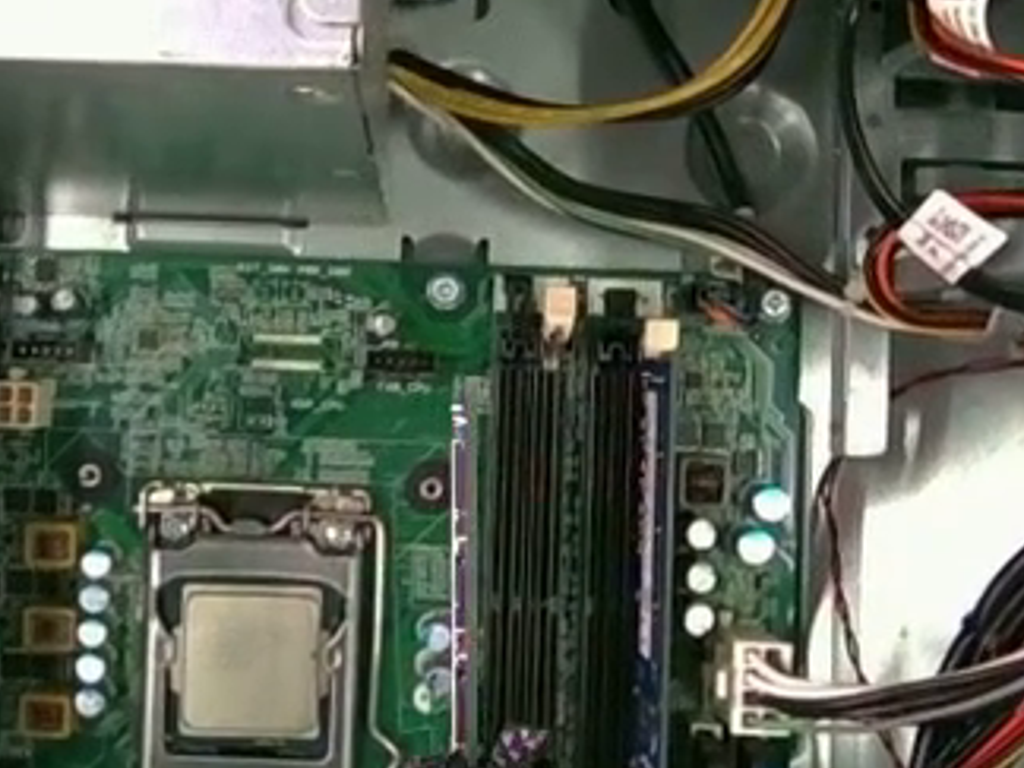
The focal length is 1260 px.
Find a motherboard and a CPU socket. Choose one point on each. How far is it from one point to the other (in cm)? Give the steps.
Motherboard: at (118, 551), depth ~ 27.6 cm
CPU socket: at (257, 567), depth ~ 27.1 cm
Difference across the image ~ 3.1 cm
Depth difference = 27.6 - 27.1 = 0.5 cm
Total distance = sqrt(difference across the image**2 + depth difference**2) = sqrt(3.1**2 + 0.5**2) = 3.1 cm
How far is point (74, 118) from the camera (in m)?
0.173
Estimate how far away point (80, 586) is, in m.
0.274
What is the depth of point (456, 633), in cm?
27.1
